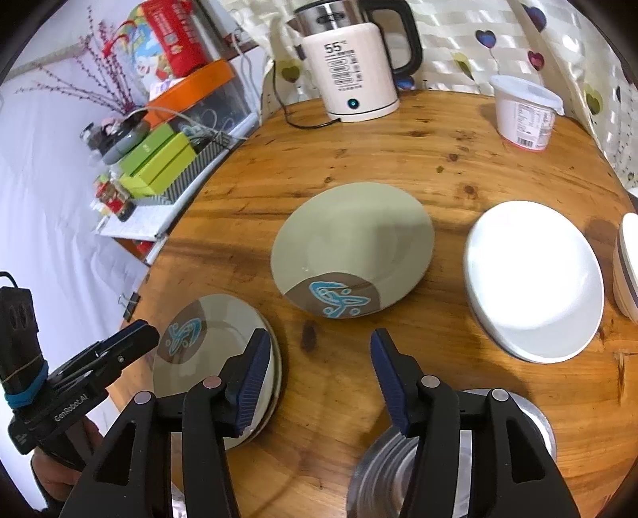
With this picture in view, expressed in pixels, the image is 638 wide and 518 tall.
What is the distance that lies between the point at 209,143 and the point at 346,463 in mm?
664

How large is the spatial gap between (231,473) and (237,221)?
30.3cm

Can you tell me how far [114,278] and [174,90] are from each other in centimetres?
89.3

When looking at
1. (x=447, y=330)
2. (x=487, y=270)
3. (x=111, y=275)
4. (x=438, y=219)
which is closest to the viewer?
(x=487, y=270)

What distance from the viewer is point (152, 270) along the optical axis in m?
0.348

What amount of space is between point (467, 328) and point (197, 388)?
0.179m

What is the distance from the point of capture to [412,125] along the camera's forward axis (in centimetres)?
33.2

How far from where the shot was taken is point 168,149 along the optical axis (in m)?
0.445

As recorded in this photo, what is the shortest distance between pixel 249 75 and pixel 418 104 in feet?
1.626

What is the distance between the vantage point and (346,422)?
14.9cm

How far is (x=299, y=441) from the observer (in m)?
0.150

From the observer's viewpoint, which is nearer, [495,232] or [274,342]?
[495,232]

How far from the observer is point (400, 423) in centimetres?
6.6

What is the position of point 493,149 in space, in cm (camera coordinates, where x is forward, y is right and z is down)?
(25.2, 24.1, -15.6)

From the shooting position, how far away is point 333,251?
0.752 ft

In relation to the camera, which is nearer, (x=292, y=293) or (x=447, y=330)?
(x=447, y=330)

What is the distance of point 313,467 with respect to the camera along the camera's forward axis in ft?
0.441

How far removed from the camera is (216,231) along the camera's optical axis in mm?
331

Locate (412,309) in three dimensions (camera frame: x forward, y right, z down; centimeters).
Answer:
(18.2, 7.5, 4.0)

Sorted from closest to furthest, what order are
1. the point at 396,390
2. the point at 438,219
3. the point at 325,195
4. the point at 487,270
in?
the point at 396,390
the point at 487,270
the point at 438,219
the point at 325,195

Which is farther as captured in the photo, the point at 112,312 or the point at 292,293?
the point at 112,312

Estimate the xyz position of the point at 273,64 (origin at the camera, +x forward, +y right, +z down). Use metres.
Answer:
(0.416, -0.100, -0.438)

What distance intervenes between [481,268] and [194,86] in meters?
0.674
